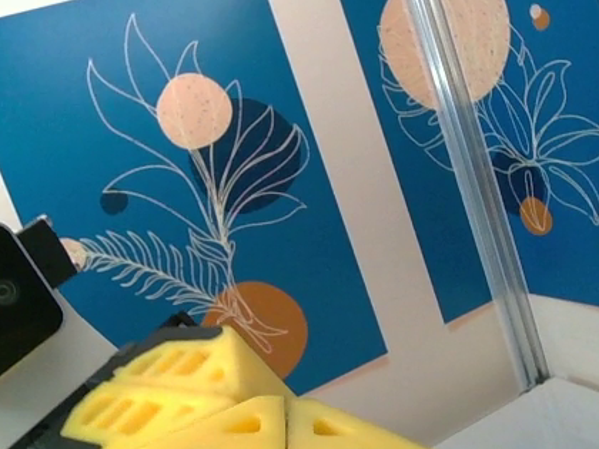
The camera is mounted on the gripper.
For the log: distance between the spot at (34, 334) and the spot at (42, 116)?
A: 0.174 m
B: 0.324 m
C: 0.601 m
C: 0.601 m
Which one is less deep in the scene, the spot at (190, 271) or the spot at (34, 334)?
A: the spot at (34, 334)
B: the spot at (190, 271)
A: the spot at (34, 334)
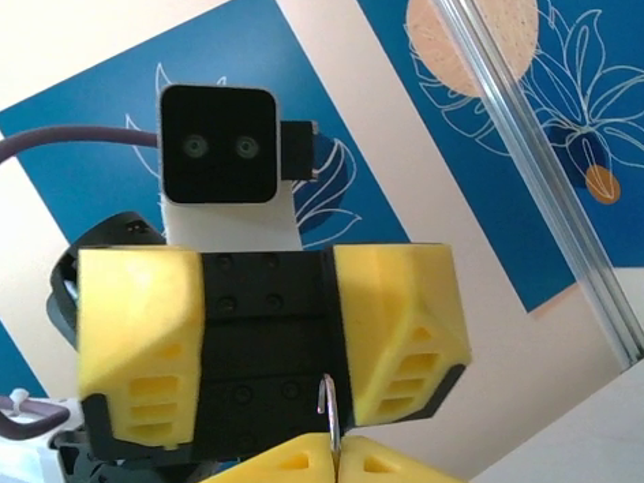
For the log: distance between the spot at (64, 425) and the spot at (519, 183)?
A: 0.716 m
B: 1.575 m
A: 0.716 m
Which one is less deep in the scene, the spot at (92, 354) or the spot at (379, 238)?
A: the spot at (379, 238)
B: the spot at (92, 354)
B: the spot at (92, 354)
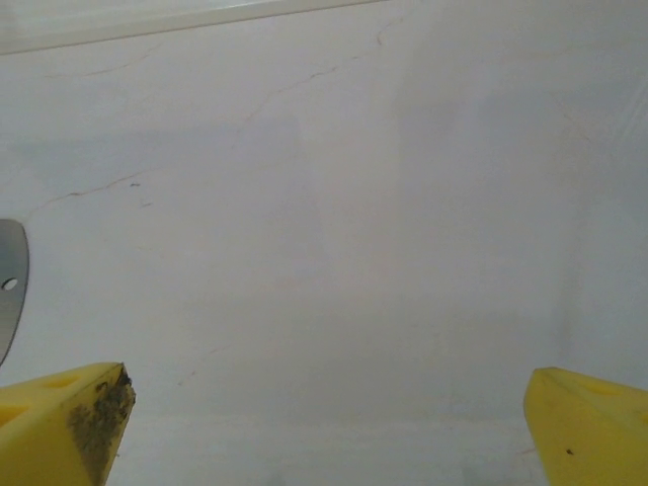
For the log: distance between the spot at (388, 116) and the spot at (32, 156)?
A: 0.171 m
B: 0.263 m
B: 0.263 m
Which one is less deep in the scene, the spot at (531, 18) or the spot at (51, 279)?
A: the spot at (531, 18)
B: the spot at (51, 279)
B: the spot at (51, 279)
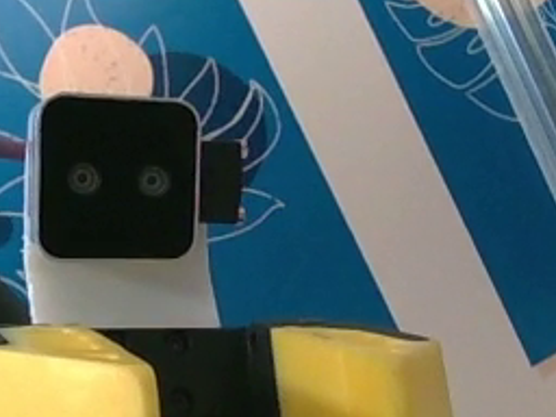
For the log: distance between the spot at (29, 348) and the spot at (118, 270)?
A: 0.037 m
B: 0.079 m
B: 0.079 m
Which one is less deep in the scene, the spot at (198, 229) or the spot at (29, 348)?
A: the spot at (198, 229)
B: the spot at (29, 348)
B: the spot at (29, 348)
